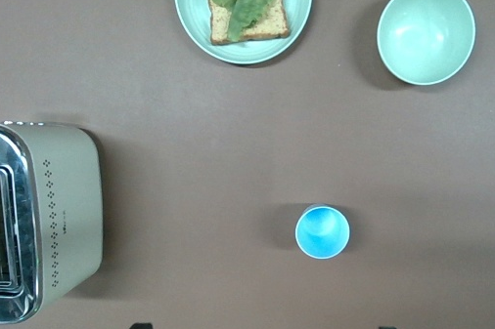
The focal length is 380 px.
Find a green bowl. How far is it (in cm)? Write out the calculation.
Location: (427, 26)
Opposite edges: (378, 33), (474, 33)
Size in pixels = 474 - 378 = 96 px
Physical size ≈ 13.3 cm
Distance from the camera = focal length × physical size / size in pixels = 380 × 13.3 / 96 = 52.6 cm
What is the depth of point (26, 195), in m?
0.44
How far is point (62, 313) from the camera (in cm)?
66.0
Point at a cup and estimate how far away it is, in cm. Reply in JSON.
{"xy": [322, 228], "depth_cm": 61.0}
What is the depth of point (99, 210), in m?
0.60
